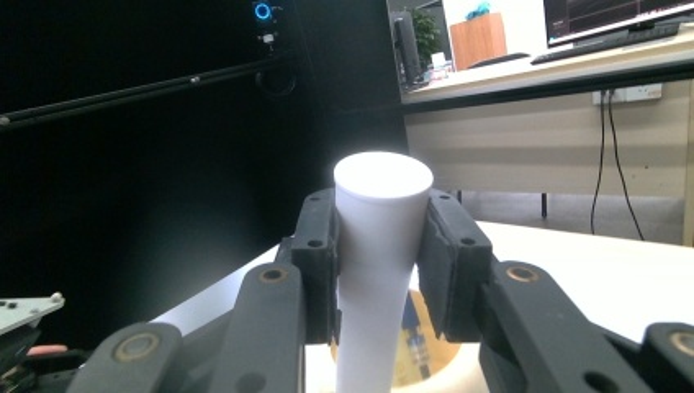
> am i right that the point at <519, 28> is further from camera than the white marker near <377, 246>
yep
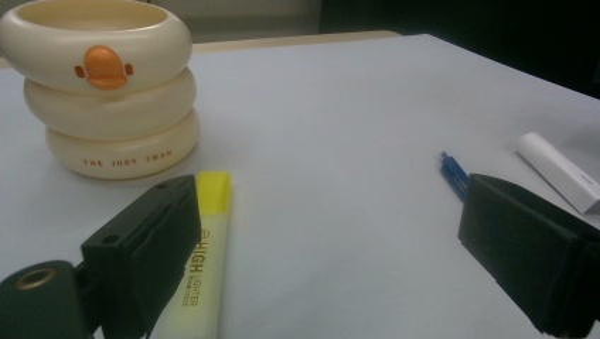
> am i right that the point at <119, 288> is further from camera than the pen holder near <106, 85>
nope
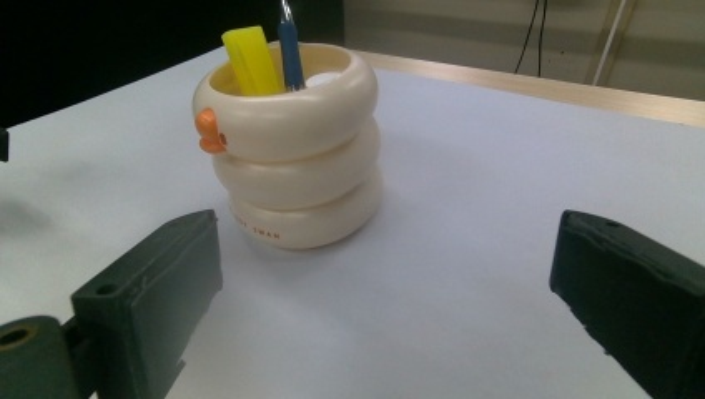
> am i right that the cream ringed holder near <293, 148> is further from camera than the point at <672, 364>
yep
